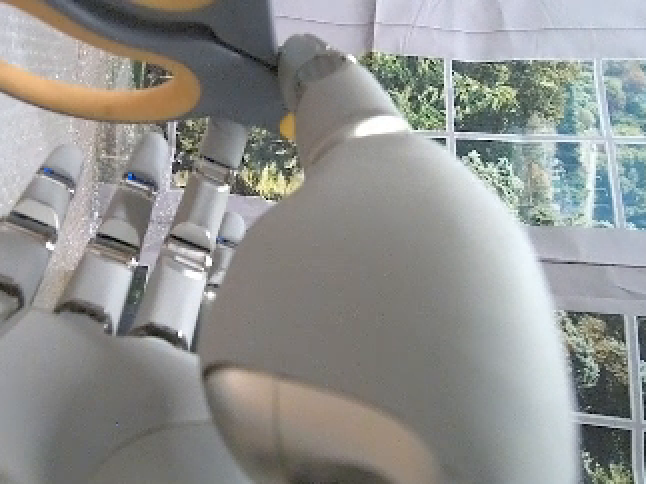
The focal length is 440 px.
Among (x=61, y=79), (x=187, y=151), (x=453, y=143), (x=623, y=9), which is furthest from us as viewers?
(x=623, y=9)

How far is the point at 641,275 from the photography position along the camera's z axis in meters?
0.640

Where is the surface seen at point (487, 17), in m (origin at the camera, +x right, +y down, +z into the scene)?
(0.235, -0.314, 0.733)

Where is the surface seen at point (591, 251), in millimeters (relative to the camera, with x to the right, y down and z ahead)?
(322, 9, 646)

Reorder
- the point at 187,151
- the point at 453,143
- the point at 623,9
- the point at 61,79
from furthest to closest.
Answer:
1. the point at 623,9
2. the point at 453,143
3. the point at 187,151
4. the point at 61,79

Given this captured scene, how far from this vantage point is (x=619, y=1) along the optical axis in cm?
74.7

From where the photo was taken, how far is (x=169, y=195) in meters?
0.585

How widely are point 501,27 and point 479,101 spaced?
12.3cm

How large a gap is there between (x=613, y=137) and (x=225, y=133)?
68.9cm

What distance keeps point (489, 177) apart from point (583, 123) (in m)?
0.143

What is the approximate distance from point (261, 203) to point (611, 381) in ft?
1.515

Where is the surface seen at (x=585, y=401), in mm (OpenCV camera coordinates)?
(297, 173, 613)

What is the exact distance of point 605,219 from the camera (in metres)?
0.657

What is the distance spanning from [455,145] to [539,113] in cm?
12.1

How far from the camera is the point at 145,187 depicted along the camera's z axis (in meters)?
0.140

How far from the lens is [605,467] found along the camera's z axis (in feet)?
1.976

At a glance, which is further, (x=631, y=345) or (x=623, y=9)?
(x=623, y=9)

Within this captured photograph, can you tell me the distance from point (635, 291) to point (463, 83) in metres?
0.323

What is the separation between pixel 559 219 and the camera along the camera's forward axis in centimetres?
65.6

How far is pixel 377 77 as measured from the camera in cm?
68.3

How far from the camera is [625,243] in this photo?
64.9 centimetres

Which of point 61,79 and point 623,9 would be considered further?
point 623,9
